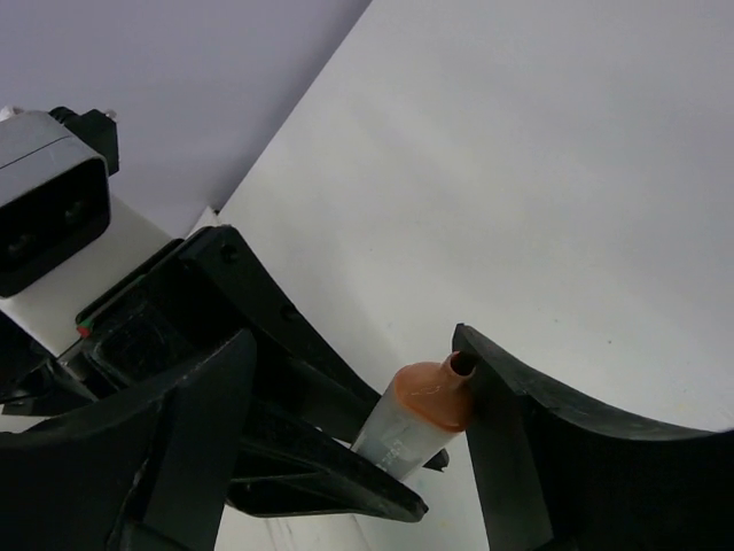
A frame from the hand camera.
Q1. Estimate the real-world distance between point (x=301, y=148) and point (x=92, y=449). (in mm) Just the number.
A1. 537

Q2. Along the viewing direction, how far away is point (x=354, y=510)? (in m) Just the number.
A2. 0.160

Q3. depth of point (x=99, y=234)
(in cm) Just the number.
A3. 14.8

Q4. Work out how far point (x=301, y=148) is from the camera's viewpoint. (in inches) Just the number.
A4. 22.2

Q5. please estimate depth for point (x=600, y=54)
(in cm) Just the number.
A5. 35.3

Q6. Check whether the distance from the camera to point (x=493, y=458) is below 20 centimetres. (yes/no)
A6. Yes.

